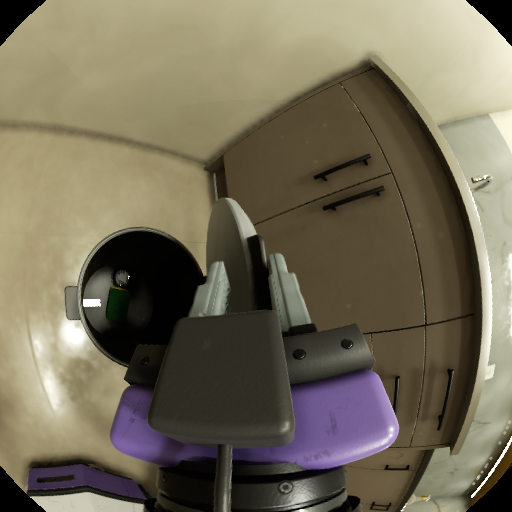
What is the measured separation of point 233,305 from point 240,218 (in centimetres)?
9.4

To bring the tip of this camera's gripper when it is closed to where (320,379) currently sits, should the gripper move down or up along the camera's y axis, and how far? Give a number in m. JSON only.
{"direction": "down", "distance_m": 0.027}

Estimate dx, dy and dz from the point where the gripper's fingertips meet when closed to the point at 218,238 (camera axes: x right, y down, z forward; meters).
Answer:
(-0.044, -0.036, 0.103)

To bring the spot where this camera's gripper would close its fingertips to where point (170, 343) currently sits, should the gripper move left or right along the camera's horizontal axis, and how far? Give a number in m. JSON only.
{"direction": "left", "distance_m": 0.017}

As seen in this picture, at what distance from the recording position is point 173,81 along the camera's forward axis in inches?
16.42

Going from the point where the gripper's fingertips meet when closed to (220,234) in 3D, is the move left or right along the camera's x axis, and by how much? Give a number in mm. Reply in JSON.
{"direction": "left", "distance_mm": 39}

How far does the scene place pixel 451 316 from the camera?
29.0 cm

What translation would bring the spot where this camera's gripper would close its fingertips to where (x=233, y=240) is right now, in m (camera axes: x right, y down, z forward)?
(-0.016, -0.029, 0.038)

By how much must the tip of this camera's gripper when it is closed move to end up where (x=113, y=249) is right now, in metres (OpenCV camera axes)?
(-0.297, -0.027, 0.191)

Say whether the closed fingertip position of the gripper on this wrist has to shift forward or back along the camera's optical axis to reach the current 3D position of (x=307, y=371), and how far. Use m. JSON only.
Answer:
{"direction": "back", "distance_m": 0.102}

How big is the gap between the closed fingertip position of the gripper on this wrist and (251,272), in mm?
4

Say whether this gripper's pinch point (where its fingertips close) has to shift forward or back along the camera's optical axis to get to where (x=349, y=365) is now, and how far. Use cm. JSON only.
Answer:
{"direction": "back", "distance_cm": 10.4}

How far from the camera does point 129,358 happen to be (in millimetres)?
279

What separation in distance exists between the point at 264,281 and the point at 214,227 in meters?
0.166

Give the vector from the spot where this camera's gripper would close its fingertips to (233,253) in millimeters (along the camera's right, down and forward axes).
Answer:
(-17, -16, 40)

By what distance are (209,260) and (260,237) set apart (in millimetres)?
211

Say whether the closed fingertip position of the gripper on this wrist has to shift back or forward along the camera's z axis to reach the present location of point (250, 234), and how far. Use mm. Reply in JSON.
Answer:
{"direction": "forward", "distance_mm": 19}

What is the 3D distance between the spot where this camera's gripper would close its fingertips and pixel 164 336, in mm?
381

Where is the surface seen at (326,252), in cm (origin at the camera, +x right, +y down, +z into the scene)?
(19.2, -1.0, 51.9)

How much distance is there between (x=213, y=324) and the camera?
0.052 meters
